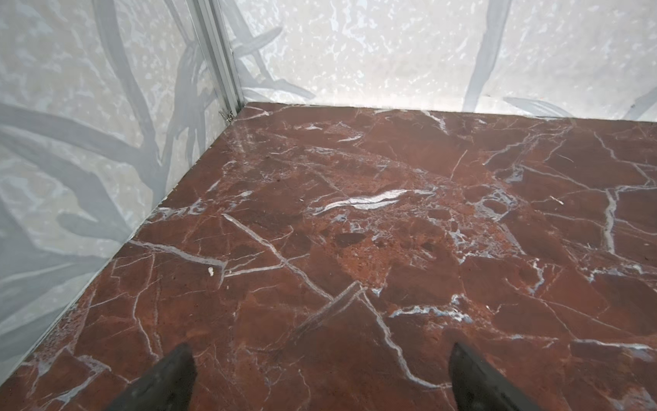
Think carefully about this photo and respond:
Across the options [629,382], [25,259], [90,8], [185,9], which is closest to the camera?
[629,382]

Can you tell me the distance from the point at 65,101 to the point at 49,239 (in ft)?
0.402

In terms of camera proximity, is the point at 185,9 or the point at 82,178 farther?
the point at 185,9

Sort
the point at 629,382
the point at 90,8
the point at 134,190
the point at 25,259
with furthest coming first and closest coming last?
the point at 134,190
the point at 90,8
the point at 25,259
the point at 629,382

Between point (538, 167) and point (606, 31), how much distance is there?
19.1 cm

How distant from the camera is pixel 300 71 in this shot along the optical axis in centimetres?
42.2

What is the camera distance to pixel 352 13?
35.9 centimetres

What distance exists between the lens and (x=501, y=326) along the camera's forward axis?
179 millimetres

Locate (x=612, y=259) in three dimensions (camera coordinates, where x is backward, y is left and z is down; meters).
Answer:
(-0.210, -0.224, 0.040)

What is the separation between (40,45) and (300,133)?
255 millimetres

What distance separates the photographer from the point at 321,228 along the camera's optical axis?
0.244 metres

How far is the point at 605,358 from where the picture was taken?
0.164 metres

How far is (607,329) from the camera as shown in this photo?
0.176 meters

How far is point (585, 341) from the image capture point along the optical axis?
0.171m

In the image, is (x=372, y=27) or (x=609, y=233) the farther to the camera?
(x=372, y=27)

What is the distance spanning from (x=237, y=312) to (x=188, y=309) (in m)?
0.039

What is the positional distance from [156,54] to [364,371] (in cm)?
40.1

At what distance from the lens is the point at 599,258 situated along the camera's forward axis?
8.29 inches

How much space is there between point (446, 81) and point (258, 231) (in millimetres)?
341

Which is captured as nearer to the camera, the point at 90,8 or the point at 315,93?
the point at 90,8

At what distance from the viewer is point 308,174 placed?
299 millimetres

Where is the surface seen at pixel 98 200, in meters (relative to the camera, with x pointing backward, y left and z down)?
(-0.275, 0.251, -0.005)

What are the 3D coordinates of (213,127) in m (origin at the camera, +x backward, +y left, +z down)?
(-0.445, 0.200, -0.125)
